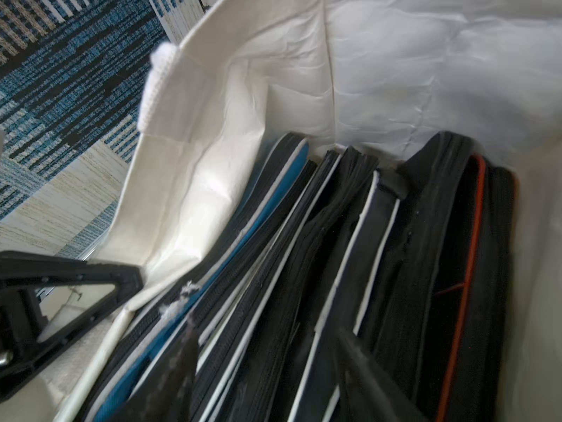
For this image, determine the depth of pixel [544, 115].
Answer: 14.5 cm
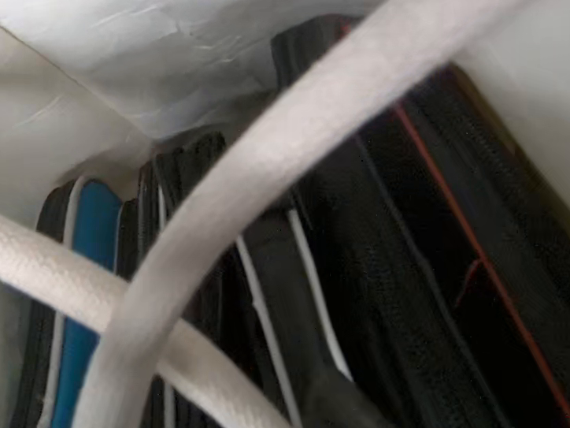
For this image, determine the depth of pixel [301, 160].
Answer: 8.5 cm
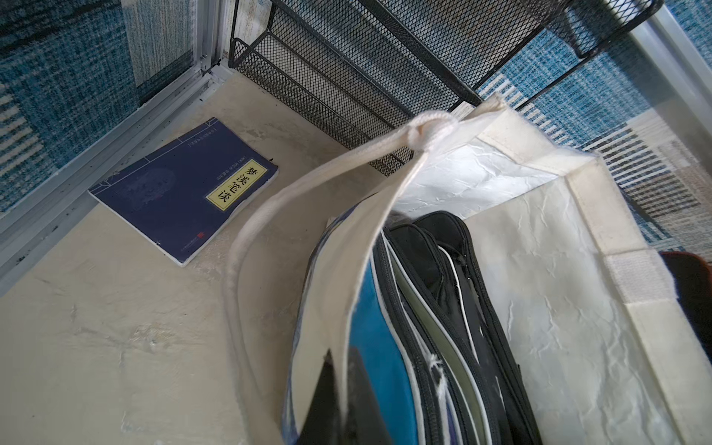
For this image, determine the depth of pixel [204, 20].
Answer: 39.8 cm
